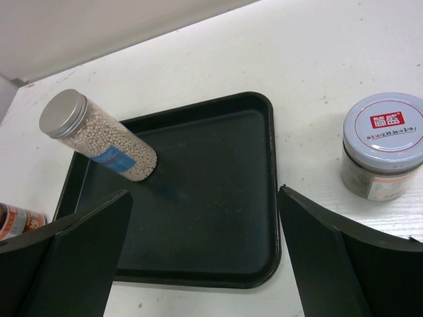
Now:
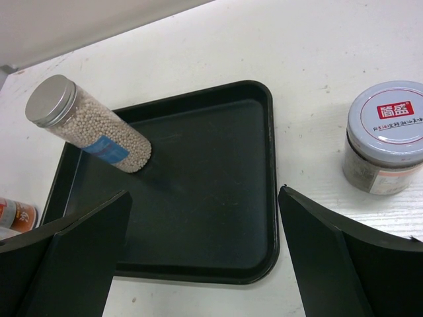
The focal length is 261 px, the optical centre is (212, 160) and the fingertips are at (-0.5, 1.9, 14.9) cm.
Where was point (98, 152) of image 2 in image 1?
[106, 162]
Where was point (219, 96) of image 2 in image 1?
[222, 106]
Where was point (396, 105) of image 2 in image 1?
[388, 116]
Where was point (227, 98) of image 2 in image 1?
[230, 109]
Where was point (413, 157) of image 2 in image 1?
[405, 164]
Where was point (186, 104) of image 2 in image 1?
[190, 115]
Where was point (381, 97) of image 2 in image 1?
[373, 108]
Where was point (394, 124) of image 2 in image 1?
[386, 133]
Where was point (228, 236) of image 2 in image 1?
[231, 242]
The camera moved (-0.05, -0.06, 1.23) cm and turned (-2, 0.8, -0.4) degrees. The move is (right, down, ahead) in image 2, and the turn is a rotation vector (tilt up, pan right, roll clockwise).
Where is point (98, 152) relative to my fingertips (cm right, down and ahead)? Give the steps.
Same point in image 1: (106, 162)
Lens distortion: small
Corrected for the turn = (106, 162) rotated by (2, -0.8, 0.4) degrees = (102, 152)
Disparity in x = 102 - 98 = 4 px, too small to triangulate
Depth by eye ≈ 31.6 cm
Right of the camera ≈ -14.0 cm
Down from the camera ≈ -1.0 cm
From the fingertips = (right, down, depth) - fingertips = (-14.0, -1.0, 31.6) - (-0.5, 1.9, 14.9) = (-13.5, -2.9, 16.7) cm
Would the fingertips close on that exact spot? no
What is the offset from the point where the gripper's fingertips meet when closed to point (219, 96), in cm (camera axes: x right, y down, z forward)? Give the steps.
Same point in image 1: (222, 106)
Lens distortion: small
Corrected for the turn = (222, 106) rotated by (2, -0.8, 0.4) degrees = (219, 97)
Disparity in y = 97 - 96 = 1 px, too small to triangulate
Depth by eye ≈ 35.5 cm
Right of the camera = (x - centre x) · depth / focal length = (219 - 212) · 35.5 / 261 = 1.0 cm
Down from the camera = (y - centre y) · depth / focal length = (96 - 160) · 35.5 / 261 = -8.7 cm
From the fingertips = (right, down, depth) - fingertips = (1.0, -8.7, 35.5) - (-0.5, 1.9, 14.9) = (1.5, -10.6, 20.6) cm
Would the fingertips close on that exact spot? no
